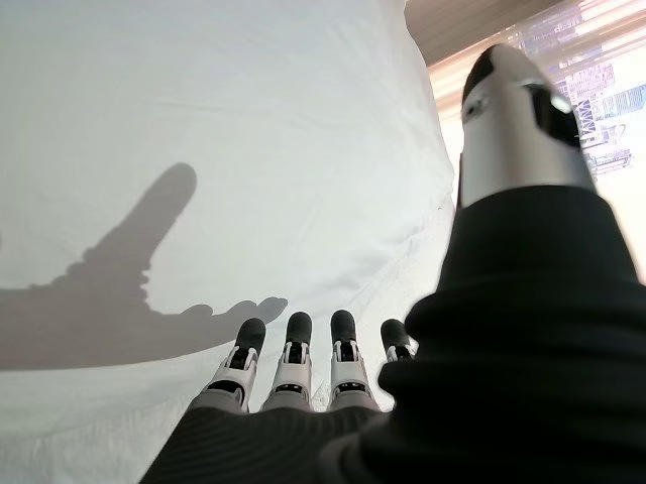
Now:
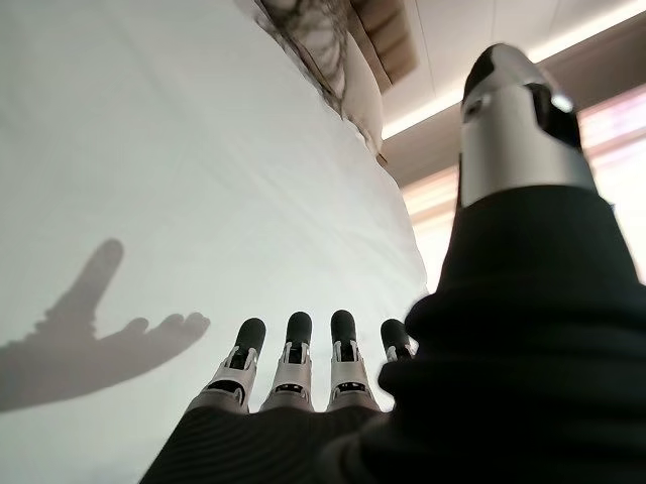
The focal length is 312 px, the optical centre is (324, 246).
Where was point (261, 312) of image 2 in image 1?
[311, 187]
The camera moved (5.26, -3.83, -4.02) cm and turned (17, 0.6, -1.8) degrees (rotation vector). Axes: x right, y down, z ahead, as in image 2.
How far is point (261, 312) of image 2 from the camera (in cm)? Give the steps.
Same point in image 1: (311, 187)
Lens distortion: small
With the camera's turn undone = (311, 187) rotated by (-17, -0.6, 1.8) degrees = (308, 280)
Shift in x = 308 - 261 = 47 px
Pixels from centre = 308 - 324 = -16 px
Depth = (focal length · move right - pixels from centre · move ahead) / shift = (312 · 5.26 - (-16) · (-4.02)) / 47 = (1641.12 - 64.32) / 47 = 1576.8 / 47 = 33.5 cm
